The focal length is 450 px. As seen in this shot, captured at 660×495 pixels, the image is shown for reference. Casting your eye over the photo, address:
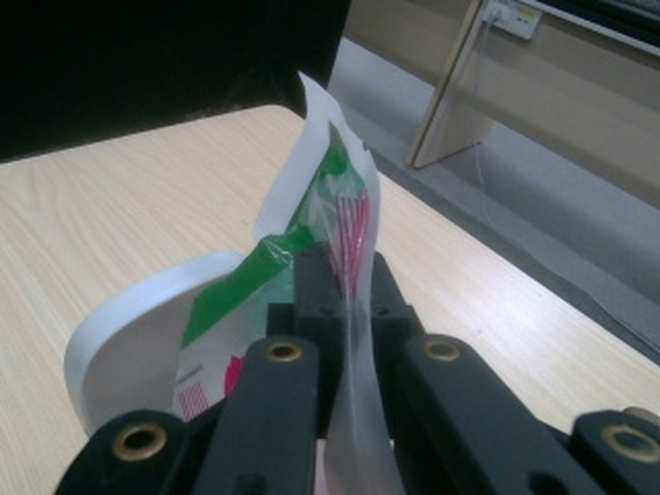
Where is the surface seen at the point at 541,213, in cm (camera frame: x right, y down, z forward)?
(86.7, -14.1, 192.7)

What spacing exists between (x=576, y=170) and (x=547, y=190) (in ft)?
1.12

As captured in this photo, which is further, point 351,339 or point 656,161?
point 656,161

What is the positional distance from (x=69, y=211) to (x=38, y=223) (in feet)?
0.09

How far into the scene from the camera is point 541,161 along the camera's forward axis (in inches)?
89.36

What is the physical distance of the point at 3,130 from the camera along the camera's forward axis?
25.22 inches

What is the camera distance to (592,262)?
1.77m

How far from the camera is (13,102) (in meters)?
0.63

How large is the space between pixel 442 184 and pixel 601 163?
572 mm

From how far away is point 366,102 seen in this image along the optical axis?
2314 mm

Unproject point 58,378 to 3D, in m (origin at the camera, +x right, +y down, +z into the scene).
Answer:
(-0.176, 0.085, 0.275)

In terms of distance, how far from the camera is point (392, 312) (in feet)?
0.28

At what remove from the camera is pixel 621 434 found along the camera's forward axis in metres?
0.06

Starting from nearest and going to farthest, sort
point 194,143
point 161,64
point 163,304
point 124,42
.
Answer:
1. point 163,304
2. point 194,143
3. point 124,42
4. point 161,64

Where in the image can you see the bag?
(331, 194)

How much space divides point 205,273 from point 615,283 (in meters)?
1.91

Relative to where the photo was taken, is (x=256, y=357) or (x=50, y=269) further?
(x=50, y=269)

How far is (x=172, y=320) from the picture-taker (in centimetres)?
12.2
